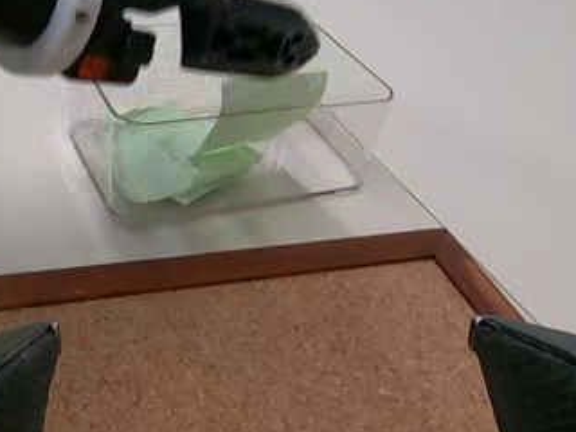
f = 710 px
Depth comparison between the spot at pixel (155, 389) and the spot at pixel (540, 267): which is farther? The spot at pixel (540, 267)
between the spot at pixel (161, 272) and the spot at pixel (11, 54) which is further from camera The spot at pixel (161, 272)
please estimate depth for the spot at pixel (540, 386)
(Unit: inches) 3 inches
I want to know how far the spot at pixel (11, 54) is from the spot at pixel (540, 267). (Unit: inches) 11 inches
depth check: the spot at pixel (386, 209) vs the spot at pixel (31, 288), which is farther The spot at pixel (386, 209)
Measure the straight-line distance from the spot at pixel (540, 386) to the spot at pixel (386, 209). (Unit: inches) 12 inches
